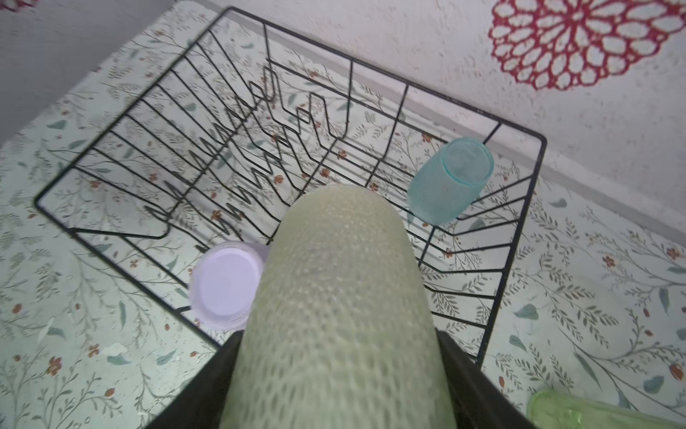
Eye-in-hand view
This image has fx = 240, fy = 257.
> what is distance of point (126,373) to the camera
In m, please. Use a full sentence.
The distance between the lens and point (126,373) is 0.293 m.
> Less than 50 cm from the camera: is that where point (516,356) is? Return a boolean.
true
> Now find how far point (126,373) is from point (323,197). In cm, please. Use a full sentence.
The estimated distance from point (126,373) to point (323,197) is 37.1 cm.
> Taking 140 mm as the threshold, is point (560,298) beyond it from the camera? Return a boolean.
true
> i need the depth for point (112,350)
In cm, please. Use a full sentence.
Relative to the camera, point (112,350) sits at a depth of 30.2 cm.
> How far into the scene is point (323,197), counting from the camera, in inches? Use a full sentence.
Point (323,197) lies at roughly 4.2 in from the camera.
